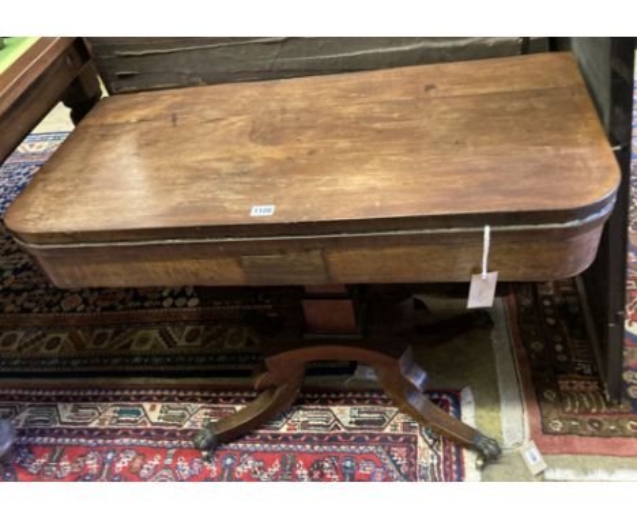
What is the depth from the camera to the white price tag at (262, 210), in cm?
85.3
